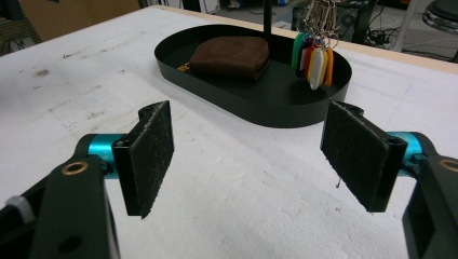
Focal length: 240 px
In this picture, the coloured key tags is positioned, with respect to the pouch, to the right.
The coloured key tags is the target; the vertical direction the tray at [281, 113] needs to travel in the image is up.
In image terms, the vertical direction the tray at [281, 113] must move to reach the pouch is up.
